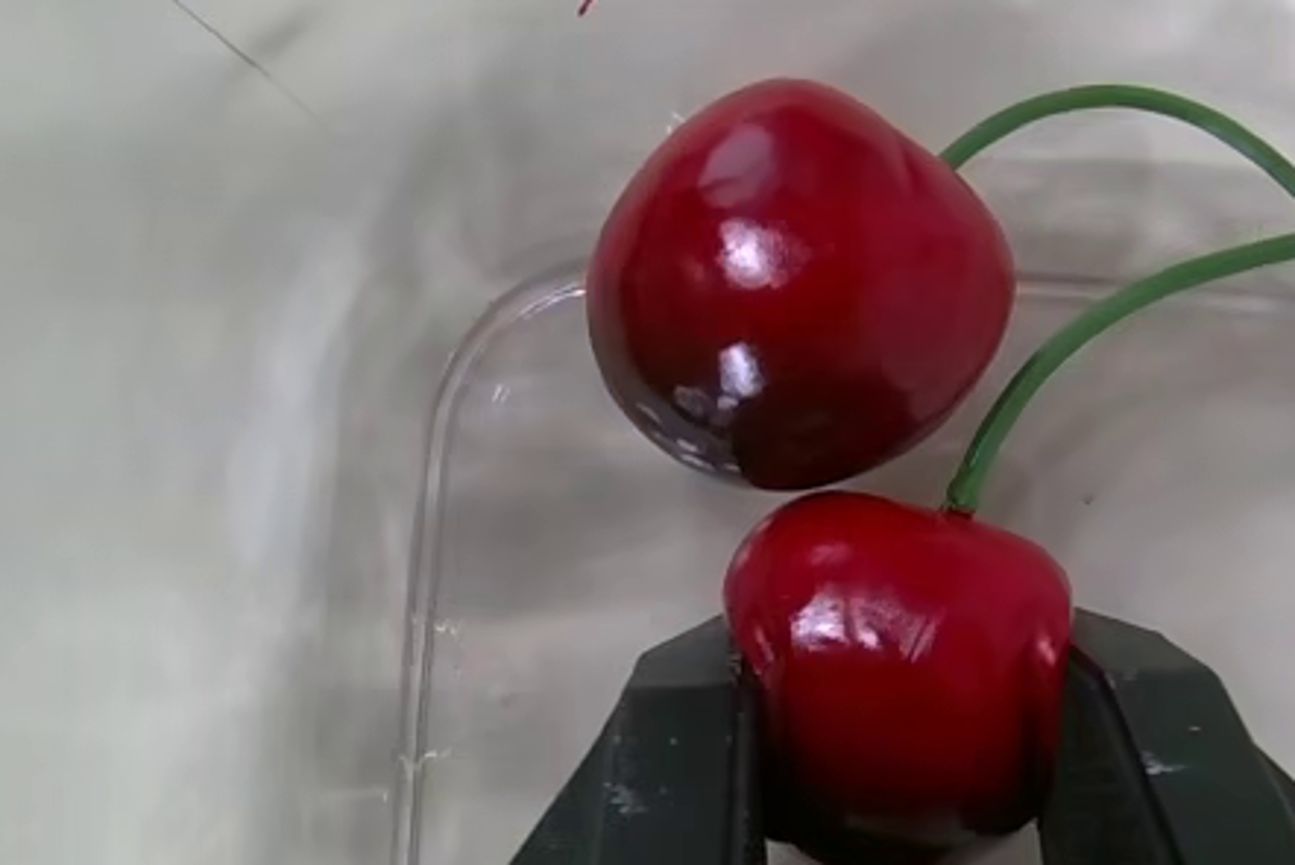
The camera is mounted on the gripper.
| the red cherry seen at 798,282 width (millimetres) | 30 |
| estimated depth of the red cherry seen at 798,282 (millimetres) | 81 |
